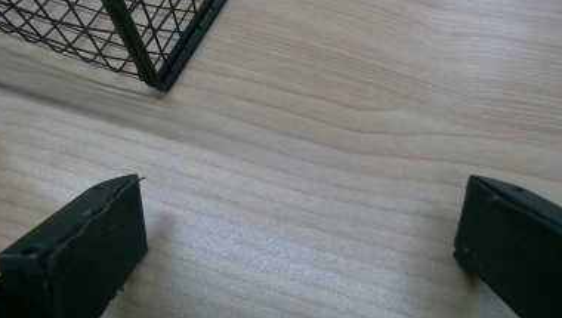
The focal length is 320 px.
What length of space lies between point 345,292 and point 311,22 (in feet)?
0.355

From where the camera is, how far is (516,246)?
68 millimetres

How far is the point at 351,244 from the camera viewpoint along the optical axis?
0.314 feet

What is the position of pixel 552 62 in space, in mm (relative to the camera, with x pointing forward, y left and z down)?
(131, -108, -38)

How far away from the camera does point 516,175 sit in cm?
10.8

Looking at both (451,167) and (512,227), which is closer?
(512,227)

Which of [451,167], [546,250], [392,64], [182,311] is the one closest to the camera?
[546,250]

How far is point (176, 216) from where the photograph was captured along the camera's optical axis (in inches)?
3.89

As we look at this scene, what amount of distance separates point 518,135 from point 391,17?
0.070 metres

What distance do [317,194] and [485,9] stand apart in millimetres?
119

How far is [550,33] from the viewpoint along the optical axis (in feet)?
0.457

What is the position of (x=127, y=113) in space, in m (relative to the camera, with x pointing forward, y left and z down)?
(0.116, 0.056, -0.017)

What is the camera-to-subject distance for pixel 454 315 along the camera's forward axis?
8.7 cm

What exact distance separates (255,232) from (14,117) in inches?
3.91

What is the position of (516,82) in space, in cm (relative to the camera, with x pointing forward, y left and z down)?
(12.6, -9.1, -3.0)

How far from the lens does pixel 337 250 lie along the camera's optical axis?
3.74 inches

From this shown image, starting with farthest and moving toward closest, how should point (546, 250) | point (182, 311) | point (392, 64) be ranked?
point (392, 64) > point (182, 311) > point (546, 250)

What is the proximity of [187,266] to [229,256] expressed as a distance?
1.3 centimetres

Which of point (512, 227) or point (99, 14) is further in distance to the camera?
point (99, 14)

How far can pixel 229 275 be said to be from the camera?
0.091m

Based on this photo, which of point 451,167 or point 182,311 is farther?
point 451,167

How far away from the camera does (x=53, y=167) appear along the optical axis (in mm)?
106

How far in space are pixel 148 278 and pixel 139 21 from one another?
0.107m
